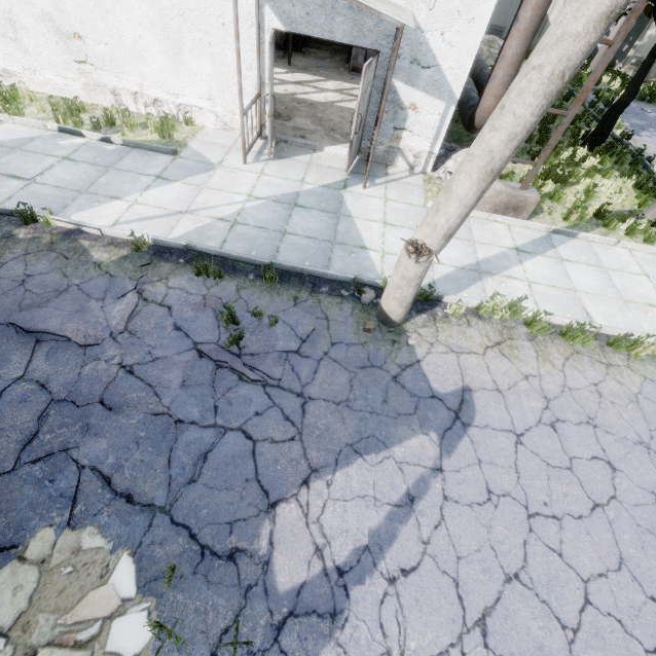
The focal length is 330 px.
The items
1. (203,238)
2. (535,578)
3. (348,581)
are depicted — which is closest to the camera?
(348,581)

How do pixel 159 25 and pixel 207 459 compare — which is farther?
pixel 159 25

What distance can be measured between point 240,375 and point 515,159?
7478mm

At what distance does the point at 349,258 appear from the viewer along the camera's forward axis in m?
6.32

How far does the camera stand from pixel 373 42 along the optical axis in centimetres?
704

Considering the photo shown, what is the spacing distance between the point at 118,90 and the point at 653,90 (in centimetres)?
2581

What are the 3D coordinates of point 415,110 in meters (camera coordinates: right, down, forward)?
(2.11, -5.22, 7.90)

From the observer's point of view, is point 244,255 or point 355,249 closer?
point 244,255

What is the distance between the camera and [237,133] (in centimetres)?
884

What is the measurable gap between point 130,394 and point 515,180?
10.7 metres

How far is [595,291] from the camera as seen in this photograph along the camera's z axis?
675 centimetres

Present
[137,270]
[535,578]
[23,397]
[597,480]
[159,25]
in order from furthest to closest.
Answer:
[159,25], [137,270], [597,480], [23,397], [535,578]

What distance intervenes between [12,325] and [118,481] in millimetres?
2839

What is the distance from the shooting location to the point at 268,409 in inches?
168

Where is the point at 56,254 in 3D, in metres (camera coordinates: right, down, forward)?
(-4.44, -1.20, 5.38)

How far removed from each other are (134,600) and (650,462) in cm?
643

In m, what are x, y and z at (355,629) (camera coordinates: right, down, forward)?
(0.26, 2.82, 3.08)

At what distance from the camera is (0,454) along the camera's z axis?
351 cm

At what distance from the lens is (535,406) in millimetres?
4851

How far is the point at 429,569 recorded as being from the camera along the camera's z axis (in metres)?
3.45

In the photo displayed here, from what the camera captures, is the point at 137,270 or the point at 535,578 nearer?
the point at 535,578

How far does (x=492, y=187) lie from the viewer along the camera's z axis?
7.63 meters

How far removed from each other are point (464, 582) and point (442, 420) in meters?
1.77
